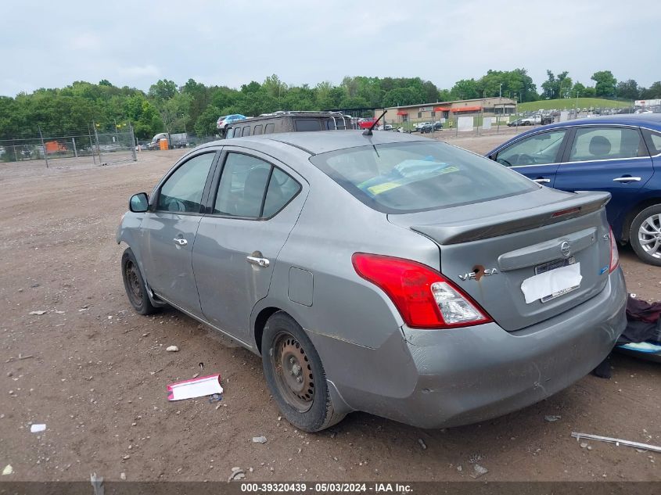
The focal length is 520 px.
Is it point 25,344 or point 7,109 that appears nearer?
point 25,344

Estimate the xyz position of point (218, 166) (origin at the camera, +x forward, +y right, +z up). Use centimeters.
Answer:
(380, -82, 59)

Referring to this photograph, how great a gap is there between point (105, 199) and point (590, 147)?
42.6 feet

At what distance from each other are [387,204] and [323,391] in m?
1.05

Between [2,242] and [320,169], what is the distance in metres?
8.76

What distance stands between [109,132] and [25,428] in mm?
37389

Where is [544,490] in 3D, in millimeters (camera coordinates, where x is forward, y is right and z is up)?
(2449, 1012, -1149)

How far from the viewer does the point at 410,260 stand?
7.52 feet

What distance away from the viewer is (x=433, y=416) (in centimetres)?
232

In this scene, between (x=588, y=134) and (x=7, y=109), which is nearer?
(x=588, y=134)

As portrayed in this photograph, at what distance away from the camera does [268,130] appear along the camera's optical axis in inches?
614

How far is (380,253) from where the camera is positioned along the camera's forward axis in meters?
2.40

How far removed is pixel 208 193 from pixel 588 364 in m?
2.70

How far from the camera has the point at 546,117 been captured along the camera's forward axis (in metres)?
54.2

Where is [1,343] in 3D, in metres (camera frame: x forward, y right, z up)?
(4.76, -3.01, -0.88)

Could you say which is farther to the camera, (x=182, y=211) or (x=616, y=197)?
(x=616, y=197)

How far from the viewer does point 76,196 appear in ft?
52.3

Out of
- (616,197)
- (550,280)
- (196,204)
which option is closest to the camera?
(550,280)

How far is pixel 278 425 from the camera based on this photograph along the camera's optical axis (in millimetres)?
3166

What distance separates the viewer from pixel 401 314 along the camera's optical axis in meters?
2.28

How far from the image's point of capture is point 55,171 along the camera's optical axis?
2944cm

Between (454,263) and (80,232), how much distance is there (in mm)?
9324

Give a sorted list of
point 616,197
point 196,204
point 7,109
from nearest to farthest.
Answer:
point 196,204 → point 616,197 → point 7,109
